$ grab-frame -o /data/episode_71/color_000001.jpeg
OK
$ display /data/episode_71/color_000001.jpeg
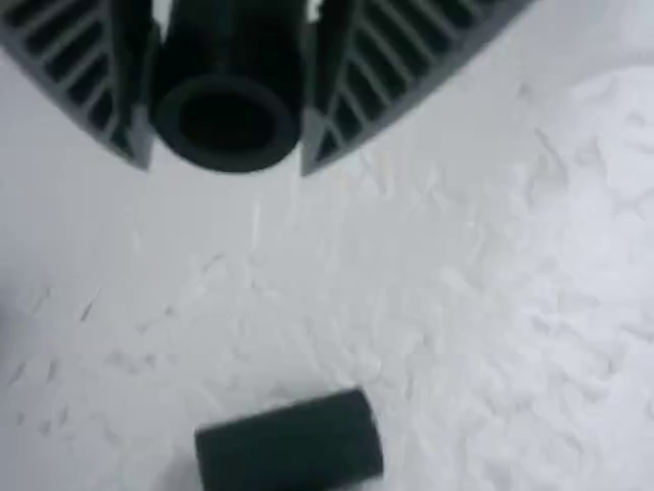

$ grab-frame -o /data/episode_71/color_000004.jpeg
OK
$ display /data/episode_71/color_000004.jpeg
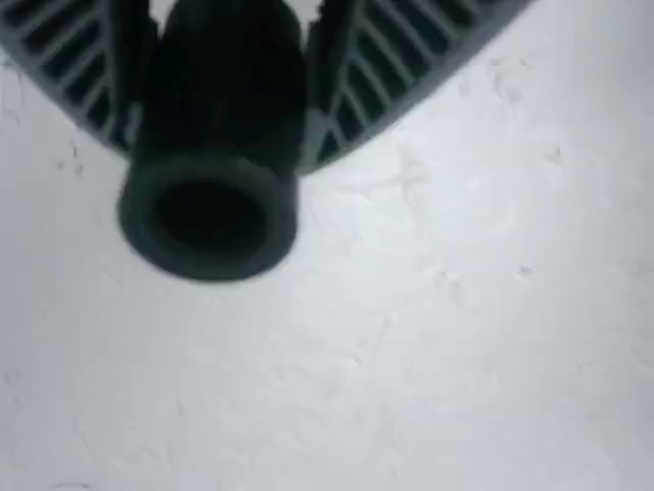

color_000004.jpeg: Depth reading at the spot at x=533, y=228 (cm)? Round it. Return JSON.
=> {"answer_cm": 22}
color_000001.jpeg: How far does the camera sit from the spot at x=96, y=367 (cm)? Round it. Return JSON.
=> {"answer_cm": 24}
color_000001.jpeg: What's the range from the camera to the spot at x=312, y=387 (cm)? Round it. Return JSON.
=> {"answer_cm": 24}
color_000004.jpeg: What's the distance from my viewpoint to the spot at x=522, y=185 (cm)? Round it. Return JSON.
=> {"answer_cm": 23}
